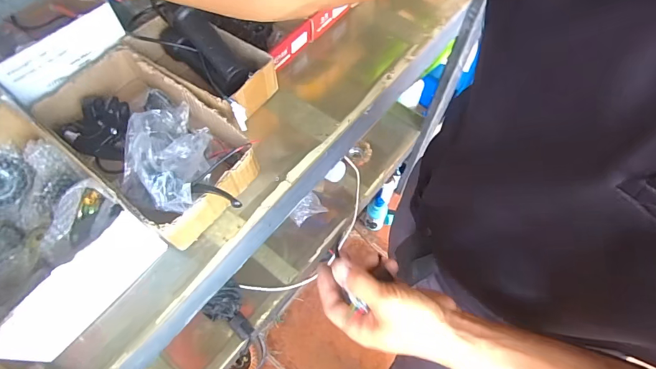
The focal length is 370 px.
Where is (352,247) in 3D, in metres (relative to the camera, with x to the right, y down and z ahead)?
(0.085, 0.218, 1.290)

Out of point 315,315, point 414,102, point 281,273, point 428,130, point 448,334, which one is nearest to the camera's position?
point 448,334

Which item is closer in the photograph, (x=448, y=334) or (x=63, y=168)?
(x=448, y=334)

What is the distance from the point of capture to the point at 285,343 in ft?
3.802

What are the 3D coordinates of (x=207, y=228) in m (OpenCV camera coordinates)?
(-0.152, 0.055, 0.472)

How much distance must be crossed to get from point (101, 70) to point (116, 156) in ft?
0.414

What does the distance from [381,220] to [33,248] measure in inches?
39.06

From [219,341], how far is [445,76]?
88.7cm

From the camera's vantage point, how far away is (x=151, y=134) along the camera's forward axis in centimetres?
43.0

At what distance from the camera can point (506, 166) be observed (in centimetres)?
26.6

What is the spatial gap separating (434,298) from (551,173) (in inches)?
6.18

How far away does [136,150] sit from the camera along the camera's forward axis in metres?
0.401

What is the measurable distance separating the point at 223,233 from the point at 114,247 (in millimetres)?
119

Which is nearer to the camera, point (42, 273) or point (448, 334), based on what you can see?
point (448, 334)

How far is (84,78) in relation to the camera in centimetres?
49.7

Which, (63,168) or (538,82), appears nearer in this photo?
(538,82)

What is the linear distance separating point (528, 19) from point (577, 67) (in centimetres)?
3.9

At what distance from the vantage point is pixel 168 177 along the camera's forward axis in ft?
1.187

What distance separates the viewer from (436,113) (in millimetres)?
970

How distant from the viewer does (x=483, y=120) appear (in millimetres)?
283

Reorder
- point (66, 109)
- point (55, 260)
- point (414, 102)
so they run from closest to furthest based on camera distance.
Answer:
1. point (55, 260)
2. point (66, 109)
3. point (414, 102)

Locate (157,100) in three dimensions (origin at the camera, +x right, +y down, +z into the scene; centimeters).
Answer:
(-22.8, -11.2, 50.0)

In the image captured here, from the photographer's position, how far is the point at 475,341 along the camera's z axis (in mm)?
303
